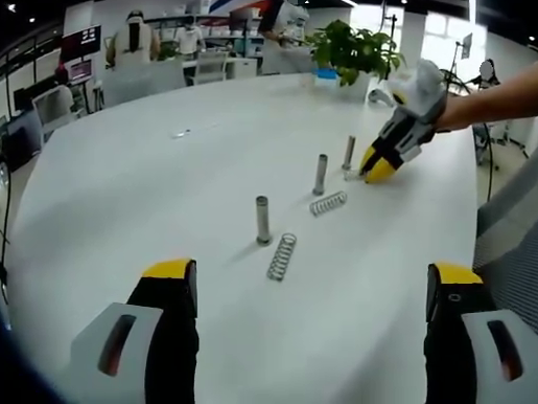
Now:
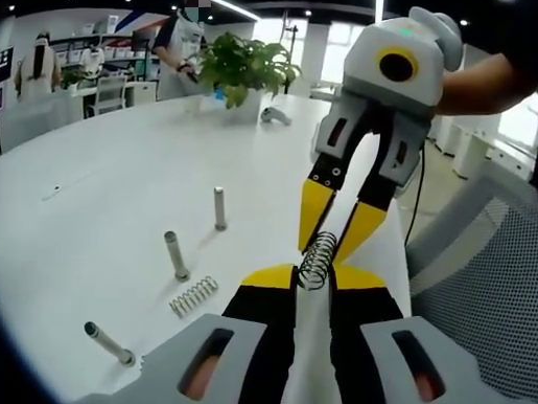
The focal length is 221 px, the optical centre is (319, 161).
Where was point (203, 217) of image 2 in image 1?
[331, 160]
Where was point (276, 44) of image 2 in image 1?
[383, 34]
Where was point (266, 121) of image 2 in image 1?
[373, 102]
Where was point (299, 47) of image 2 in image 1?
[398, 35]
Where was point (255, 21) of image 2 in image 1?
[352, 7]
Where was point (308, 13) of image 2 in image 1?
[404, 1]
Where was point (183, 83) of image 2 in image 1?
[295, 61]
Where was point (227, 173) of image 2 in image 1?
[346, 135]
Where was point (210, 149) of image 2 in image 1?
[329, 116]
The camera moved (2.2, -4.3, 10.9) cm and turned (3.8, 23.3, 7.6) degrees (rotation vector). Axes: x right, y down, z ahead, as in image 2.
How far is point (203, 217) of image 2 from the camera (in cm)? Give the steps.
In image 1: (331, 160)
Lens distortion: too large to triangulate
Estimated depth ≈ 26.4 cm
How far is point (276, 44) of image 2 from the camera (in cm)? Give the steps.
In image 1: (383, 34)
Lens distortion: too large to triangulate
Estimated depth ≈ 71.8 cm
